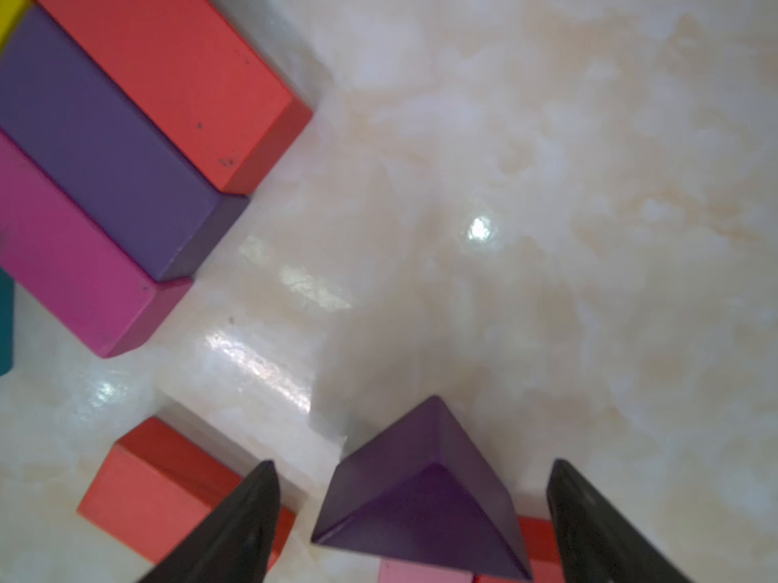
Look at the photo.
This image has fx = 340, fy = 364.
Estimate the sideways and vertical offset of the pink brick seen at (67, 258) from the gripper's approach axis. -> left by 9.4 cm, then up by 5.4 cm
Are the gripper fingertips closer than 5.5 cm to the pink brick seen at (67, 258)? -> no
